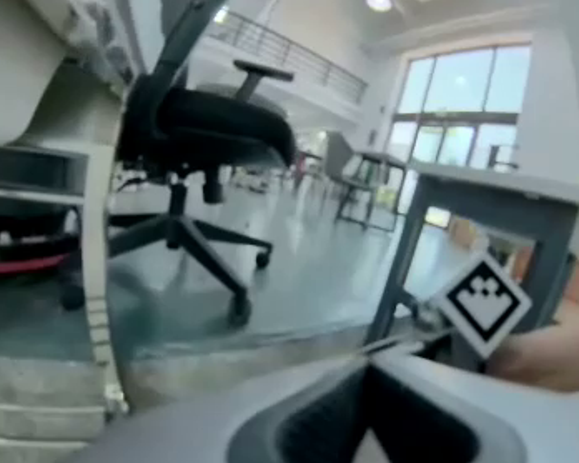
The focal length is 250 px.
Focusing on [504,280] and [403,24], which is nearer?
[504,280]

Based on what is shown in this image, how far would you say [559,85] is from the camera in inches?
84.75

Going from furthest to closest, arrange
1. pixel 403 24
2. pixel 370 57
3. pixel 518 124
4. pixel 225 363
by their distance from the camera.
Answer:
pixel 370 57
pixel 403 24
pixel 518 124
pixel 225 363

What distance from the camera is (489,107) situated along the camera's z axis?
3.53 meters

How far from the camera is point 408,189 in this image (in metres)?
5.10

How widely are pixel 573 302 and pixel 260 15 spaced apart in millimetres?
7099

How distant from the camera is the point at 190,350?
18.12 inches

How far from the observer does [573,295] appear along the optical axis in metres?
0.87

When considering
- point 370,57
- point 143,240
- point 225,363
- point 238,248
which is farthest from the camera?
point 370,57

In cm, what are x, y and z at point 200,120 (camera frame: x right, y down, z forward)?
(-16.7, -19.6, 44.5)

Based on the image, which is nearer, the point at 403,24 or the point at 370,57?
the point at 403,24

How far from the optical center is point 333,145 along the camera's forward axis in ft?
6.84

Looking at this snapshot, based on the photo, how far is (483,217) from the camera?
395 millimetres

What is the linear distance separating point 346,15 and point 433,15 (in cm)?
225.4

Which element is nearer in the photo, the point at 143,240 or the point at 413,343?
the point at 413,343

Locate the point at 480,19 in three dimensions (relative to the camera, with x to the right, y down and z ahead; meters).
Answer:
(3.402, -4.377, 3.130)

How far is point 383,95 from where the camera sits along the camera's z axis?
18.639 feet

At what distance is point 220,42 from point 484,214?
20.112 feet

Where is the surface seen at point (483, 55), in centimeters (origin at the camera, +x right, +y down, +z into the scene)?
(381.3, -388.9, 362.2)

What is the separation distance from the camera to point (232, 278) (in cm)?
54.9

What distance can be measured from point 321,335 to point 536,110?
15.799 feet

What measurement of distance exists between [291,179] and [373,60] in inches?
191.78

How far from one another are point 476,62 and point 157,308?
6472mm
